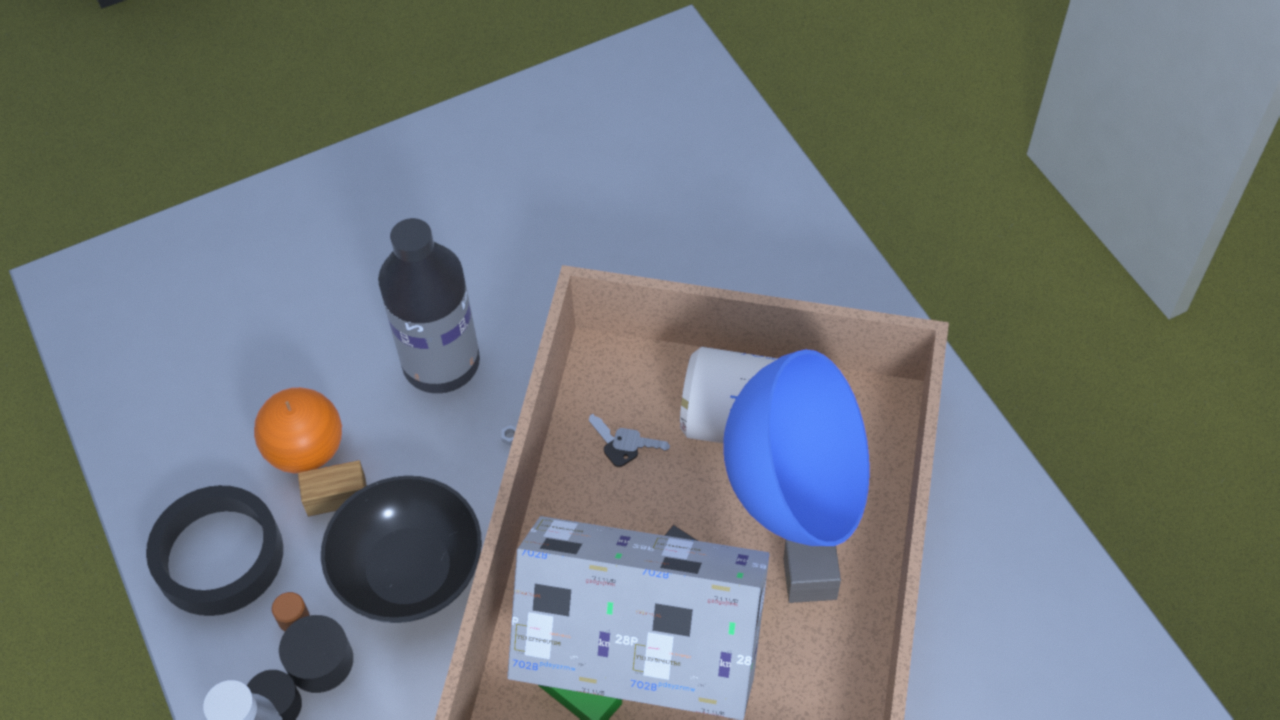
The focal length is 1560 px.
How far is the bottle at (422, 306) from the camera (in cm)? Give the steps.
Physical size: about 6.1 cm
Opposite edges: (387, 315), (467, 295)
Apparent size = sqrt((467 - 387)^2 + (315 - 295)^2) = 82 px
Depth = focal length * physical size / apparent size = 1560 * 6.1 / 82 = 116.0 cm
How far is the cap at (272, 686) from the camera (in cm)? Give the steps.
Physical size: about 3.9 cm
Opposite edges: (258, 673), (300, 710)
Apparent size = sqrt((300 - 258)^2 + (710 - 673)^2) = 56 px
Depth = focal length * physical size / apparent size = 1560 * 3.9 / 56 = 108.6 cm
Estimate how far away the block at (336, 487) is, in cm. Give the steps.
Physical size: about 4.9 cm
Opposite edges: (301, 495), (365, 481)
Apparent size = sqrt((365 - 301)^2 + (495 - 481)^2) = 66 px
Depth = focal length * physical size / apparent size = 1560 * 4.9 / 66 = 115.8 cm
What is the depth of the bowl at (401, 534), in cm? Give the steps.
Physical size: about 11.0 cm
Opposite edges: (401, 476), (401, 622)
Apparent size = 622 - 476 = 146 px
Depth = focal length * physical size / apparent size = 1560 * 11.0 / 146 = 117.5 cm
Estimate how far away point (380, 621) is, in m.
1.106
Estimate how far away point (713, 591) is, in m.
1.002
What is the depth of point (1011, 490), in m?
1.186
